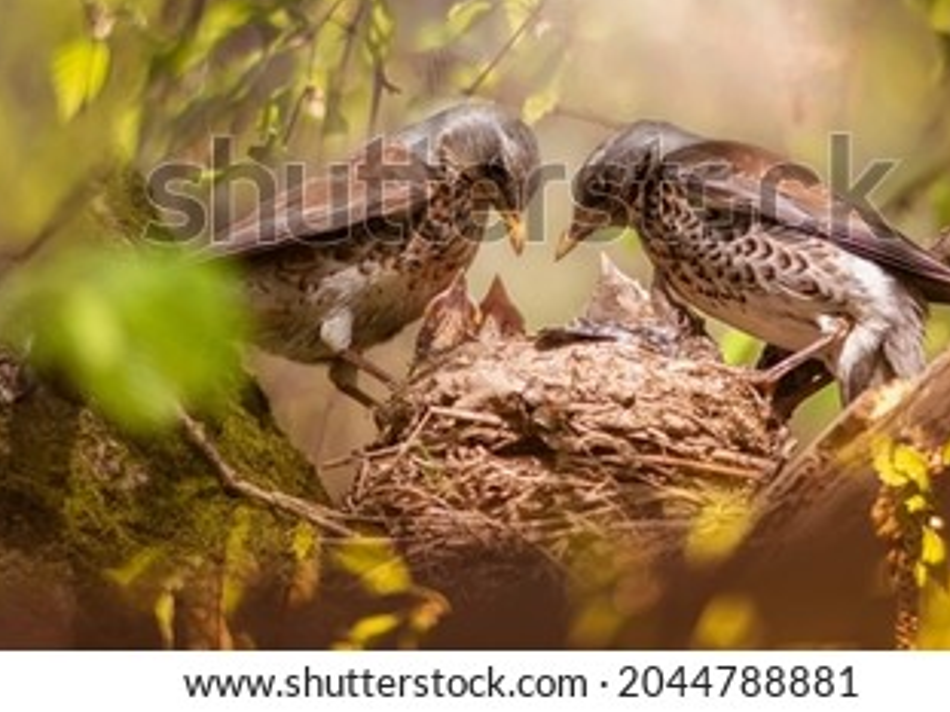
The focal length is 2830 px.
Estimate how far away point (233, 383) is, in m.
1.13
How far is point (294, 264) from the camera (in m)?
1.13
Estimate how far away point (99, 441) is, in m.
1.12
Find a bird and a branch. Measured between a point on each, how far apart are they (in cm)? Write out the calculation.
Bird: pixel (768, 252), depth ≈ 113.8 cm
Branch: pixel (856, 435), depth ≈ 112.4 cm
Difference in the image plane ≈ 8.0 cm
Depth difference = 113.8 - 112.4 = 1.4 cm
Total distance = √(difference in the image plane² + depth difference²) = √(8.0² + 1.4²) = 8.1 cm
